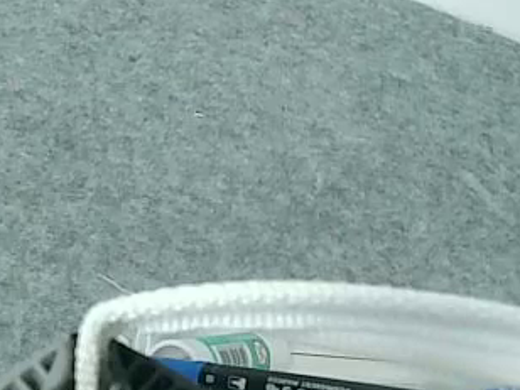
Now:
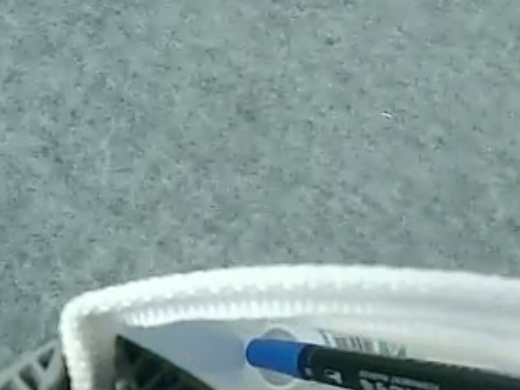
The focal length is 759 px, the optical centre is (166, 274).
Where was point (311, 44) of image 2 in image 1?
[115, 65]
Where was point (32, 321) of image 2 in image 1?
out of view
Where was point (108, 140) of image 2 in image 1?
out of view
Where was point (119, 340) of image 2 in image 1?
moved
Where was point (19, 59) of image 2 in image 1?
out of view
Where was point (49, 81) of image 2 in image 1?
out of view
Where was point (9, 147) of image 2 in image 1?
out of view
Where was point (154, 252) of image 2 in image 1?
out of view
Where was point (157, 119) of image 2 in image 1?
out of view
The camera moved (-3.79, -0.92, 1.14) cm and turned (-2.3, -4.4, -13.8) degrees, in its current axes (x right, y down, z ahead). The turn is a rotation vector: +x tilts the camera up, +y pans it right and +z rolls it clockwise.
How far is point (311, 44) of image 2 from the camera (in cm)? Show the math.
In image 1: (115, 65)
Lens distortion: small
Corrected for the turn = (115, 65) rotated by (2.3, 4.4, 13.8) degrees = (228, 33)
Disparity in x = 228 - 311 = -83 px
Pixels from centre = 228 - 166 = 62 px
Depth = (focal length · move right - pixels from centre · move ahead) / disparity = (759 · (-3.79) - 62 · 1.14) / (-83) = (-2876.61 - 70.68) / (-83) = -2947.29 / (-83) = 35.5 cm
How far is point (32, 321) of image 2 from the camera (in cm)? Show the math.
In image 1: out of view, so can't triangulate
Depth by eye ≈ 28.2 cm
